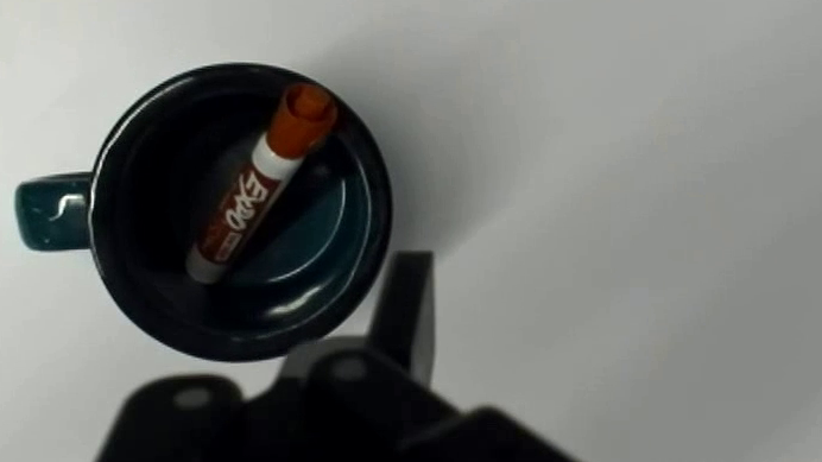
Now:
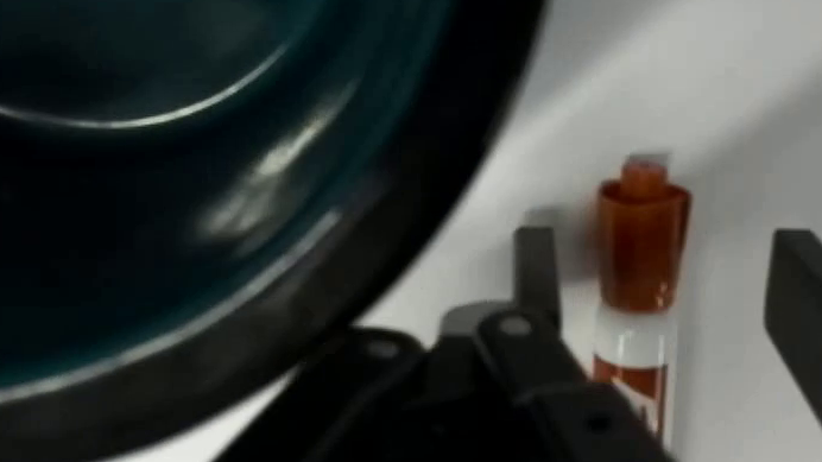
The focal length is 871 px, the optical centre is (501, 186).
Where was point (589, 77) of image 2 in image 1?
[450, 249]
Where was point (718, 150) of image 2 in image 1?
[512, 278]
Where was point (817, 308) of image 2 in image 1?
on the gripper
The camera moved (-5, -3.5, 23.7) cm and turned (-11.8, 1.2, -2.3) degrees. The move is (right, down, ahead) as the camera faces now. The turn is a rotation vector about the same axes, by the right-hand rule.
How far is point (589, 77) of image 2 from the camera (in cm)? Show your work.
In image 1: (450, 249)
Lens distortion: small
Without the rotation = (450, 249) rotated by (11.8, -1.2, 2.3) degrees = (432, 66)
Disparity in x = 432 − 589 = -157 px
Pixels from centre = 432 − 501 = -69 px
Depth = (focal length × move right − pixels from centre × move ahead) ÷ disparity = (871 × (-5) − (-69) × 23.7) ÷ (-157) = (-4355 − (-1635.3)) ÷ (-157) = -2719.7 ÷ (-157) = 17.3 cm
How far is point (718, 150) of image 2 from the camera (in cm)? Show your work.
In image 1: (512, 278)
Lens distortion: small
Without the rotation = (512, 278) rotated by (11.8, -1.2, 2.3) degrees = (494, 98)
Disparity in x = 494 − 718 = -224 px
Pixels from centre = 494 − 501 = -7 px
Depth = (focal length × move right − pixels from centre × move ahead) ÷ disparity = (871 × (-5) − (-7) × 23.7) ÷ (-224) = (-4355 − (-165.9)) ÷ (-224) = -4189.1 ÷ (-224) = 18.7 cm
